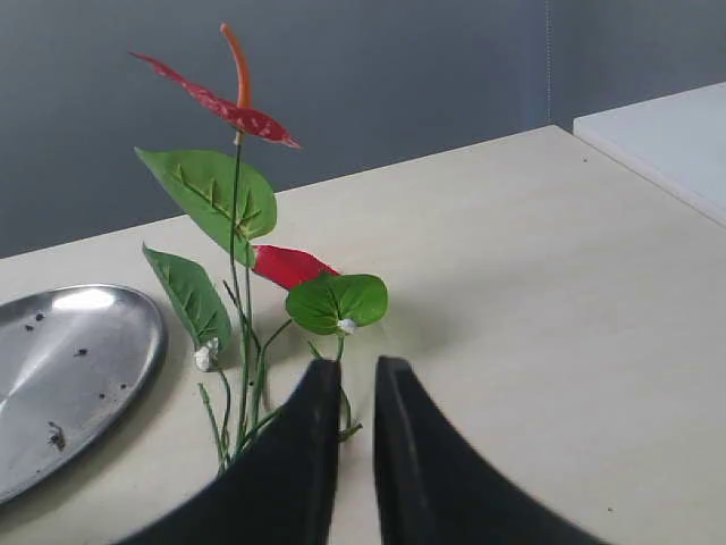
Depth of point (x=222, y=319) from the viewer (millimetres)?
about 434 mm
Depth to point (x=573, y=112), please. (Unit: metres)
about 1.01 m
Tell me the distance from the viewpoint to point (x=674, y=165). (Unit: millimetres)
about 585 mm
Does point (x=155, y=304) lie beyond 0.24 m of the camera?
yes
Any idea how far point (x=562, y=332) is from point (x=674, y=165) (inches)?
about 11 in
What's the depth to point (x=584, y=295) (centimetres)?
about 44 cm
